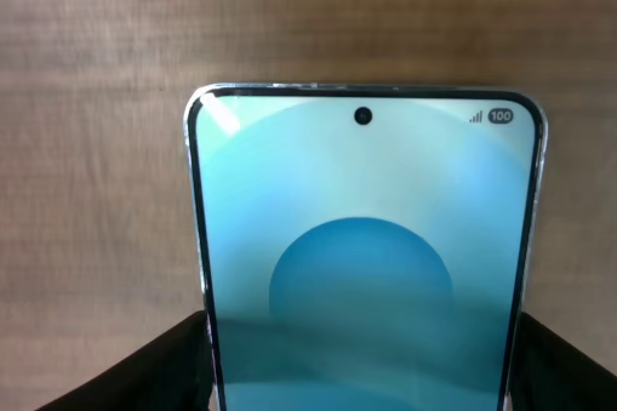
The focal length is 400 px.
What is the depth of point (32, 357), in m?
0.10
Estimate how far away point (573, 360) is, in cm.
7.0
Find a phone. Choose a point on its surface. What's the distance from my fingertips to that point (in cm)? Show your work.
Where the fingertips would meet: at (362, 333), depth ≈ 9.5 cm
Phone: at (364, 182), depth ≈ 7.9 cm
Ahead = object depth - fingertip depth = 7.9 - 9.5 = -1.6 cm
Right of the fingertips ≈ 0.0 cm
Down from the fingertips ≈ -3.6 cm
Straight-line distance = √(ahead² + right² + down²) = √((-1.6)² + 0.0² + (-3.6)²) = 3.9 cm
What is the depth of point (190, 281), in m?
0.10
